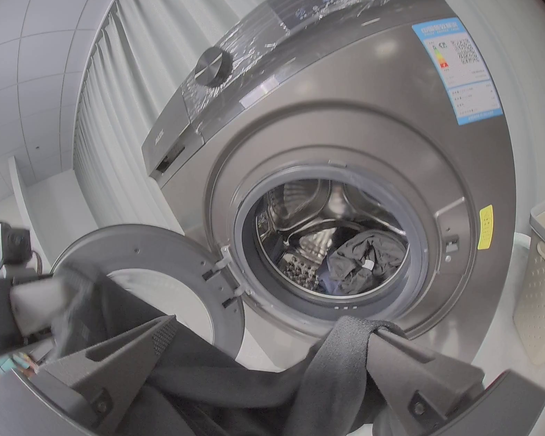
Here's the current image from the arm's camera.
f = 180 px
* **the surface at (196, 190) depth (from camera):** 32.5 cm
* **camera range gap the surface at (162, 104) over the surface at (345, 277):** 45.9 cm
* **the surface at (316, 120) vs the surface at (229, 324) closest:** the surface at (316, 120)
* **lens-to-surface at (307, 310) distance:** 36.2 cm
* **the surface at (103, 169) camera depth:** 160.0 cm
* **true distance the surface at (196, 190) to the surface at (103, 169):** 233.9 cm
